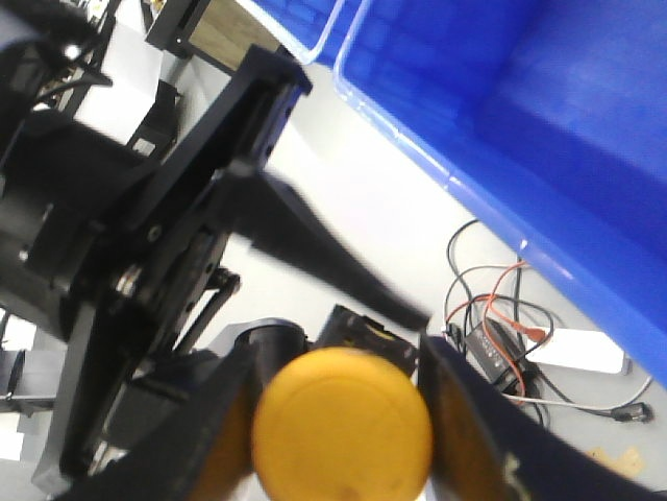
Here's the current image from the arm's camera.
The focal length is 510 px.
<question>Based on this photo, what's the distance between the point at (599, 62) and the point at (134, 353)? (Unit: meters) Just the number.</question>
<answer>0.420</answer>
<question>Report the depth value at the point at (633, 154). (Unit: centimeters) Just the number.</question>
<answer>38.0</answer>
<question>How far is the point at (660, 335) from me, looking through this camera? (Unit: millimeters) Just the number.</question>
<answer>185</answer>
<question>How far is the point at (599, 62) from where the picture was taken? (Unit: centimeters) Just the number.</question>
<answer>42.0</answer>
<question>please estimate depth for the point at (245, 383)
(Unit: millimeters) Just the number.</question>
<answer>96</answer>
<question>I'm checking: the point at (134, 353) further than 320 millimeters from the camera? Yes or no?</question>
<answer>no</answer>
